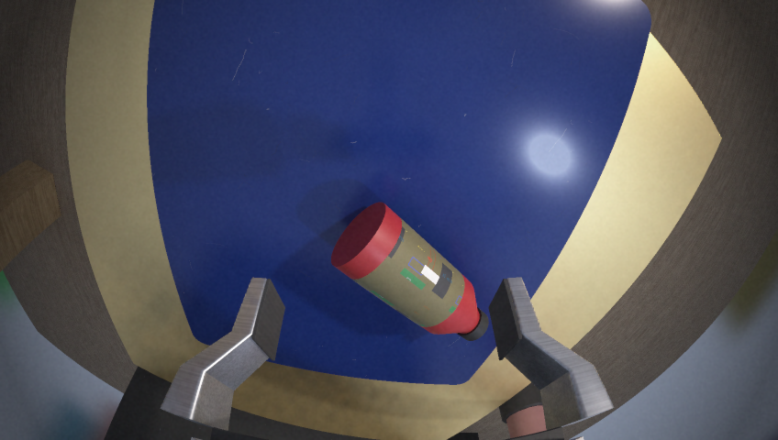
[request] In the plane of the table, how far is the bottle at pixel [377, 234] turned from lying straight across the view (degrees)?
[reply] 46°
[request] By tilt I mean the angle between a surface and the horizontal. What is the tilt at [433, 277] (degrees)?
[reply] 48°
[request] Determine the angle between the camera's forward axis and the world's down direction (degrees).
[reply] 31°
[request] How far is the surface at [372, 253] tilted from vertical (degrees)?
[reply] 69°
